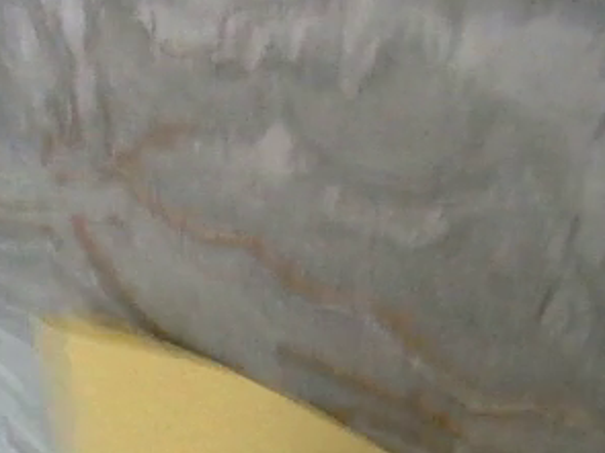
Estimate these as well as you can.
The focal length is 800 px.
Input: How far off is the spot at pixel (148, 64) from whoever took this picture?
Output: Roughly 0.088m.
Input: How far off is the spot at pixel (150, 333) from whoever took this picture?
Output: Roughly 0.101m.
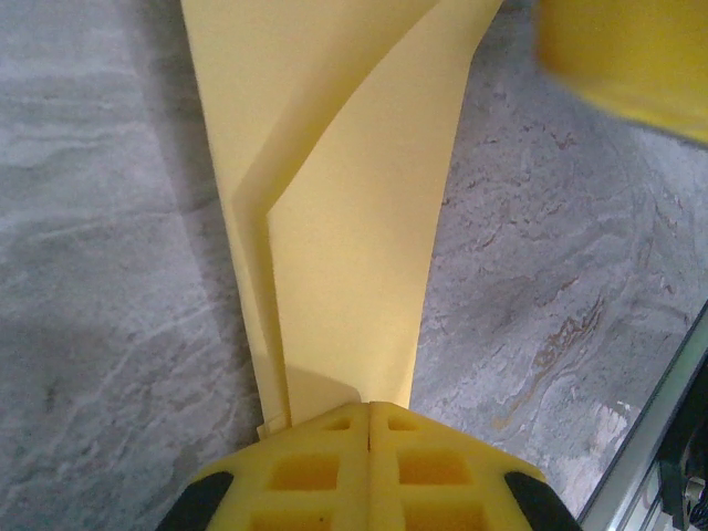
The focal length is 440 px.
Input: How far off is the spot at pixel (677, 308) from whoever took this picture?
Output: Roughly 0.231m.
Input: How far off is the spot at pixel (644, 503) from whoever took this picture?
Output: Roughly 0.237m.
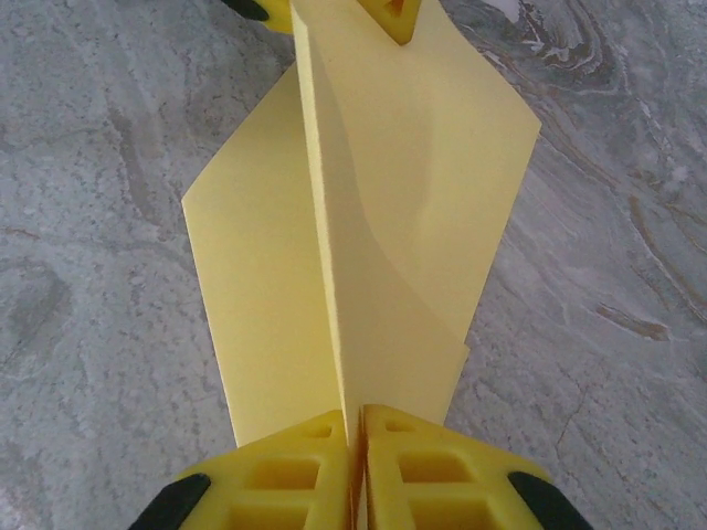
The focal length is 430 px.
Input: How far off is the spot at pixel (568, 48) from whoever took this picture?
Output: Roughly 0.186m.
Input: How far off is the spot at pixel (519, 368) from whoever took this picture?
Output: Roughly 0.125m.
